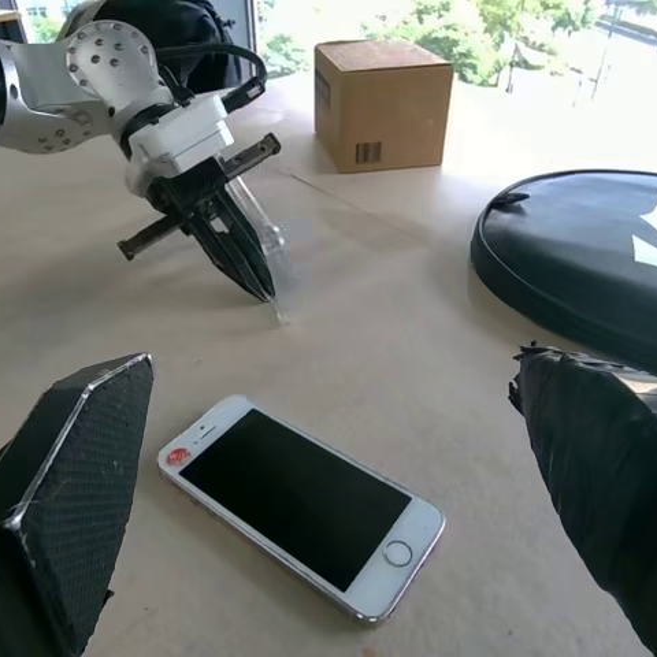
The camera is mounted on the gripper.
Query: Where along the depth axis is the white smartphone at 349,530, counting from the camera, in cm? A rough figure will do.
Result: 21 cm
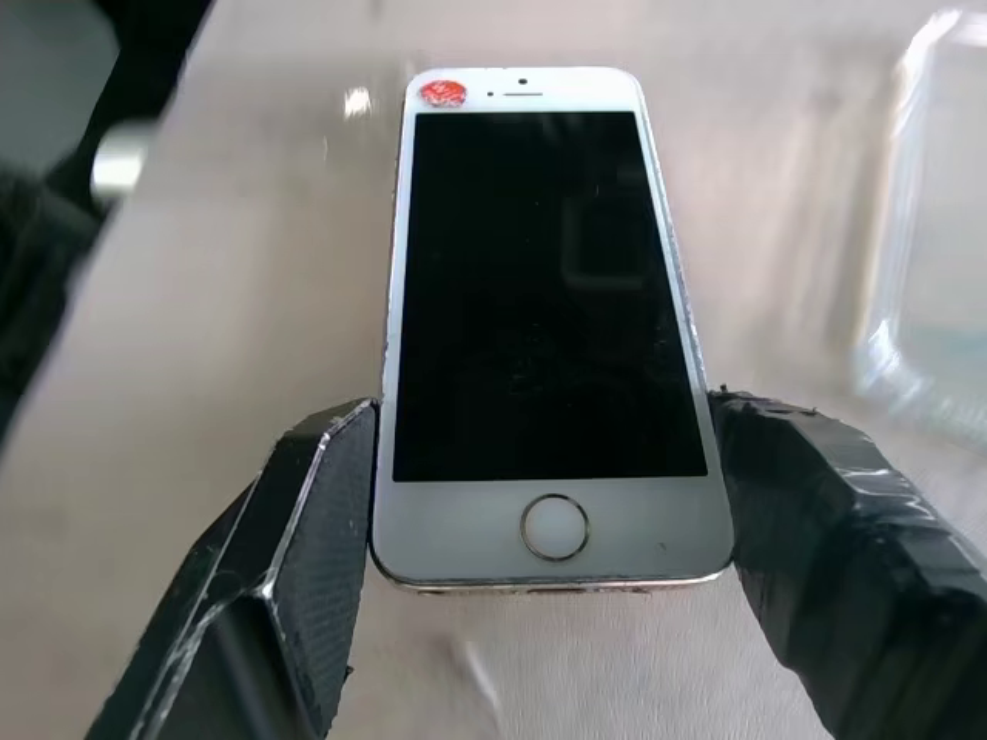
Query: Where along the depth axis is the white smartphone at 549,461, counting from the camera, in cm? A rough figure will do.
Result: 10 cm
